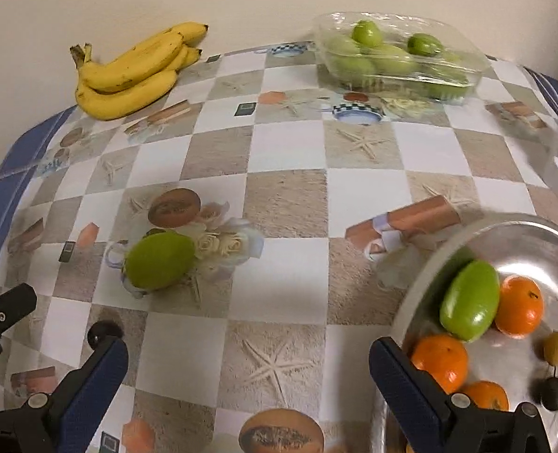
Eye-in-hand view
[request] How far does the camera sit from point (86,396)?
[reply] Depth: 0.060 m.
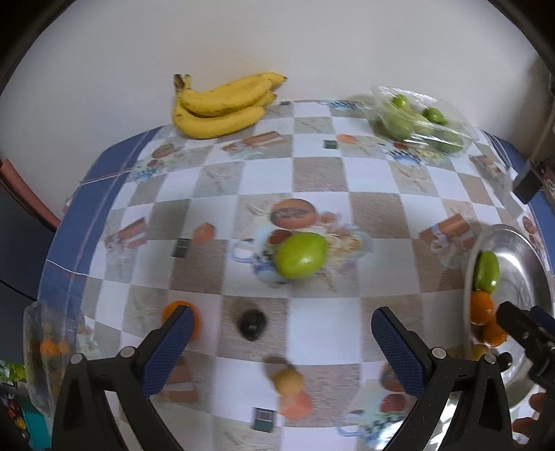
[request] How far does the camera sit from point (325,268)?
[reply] Depth: 0.199 m.
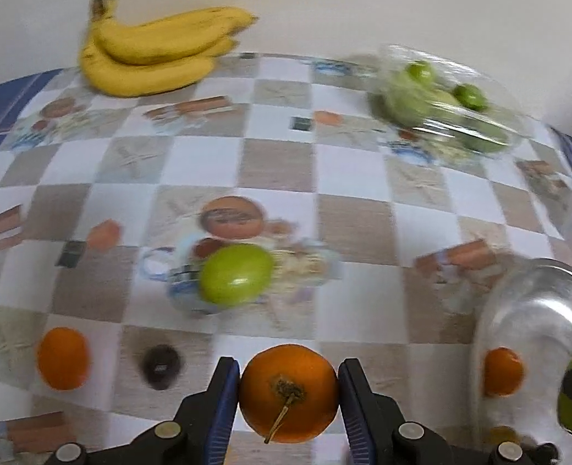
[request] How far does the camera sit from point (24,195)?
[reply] Depth: 0.255 m.
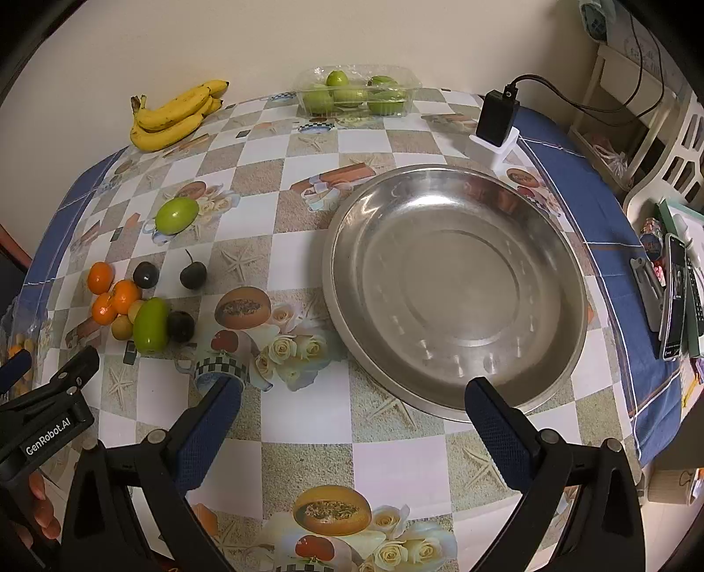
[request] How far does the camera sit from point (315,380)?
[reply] Depth: 0.188 m.
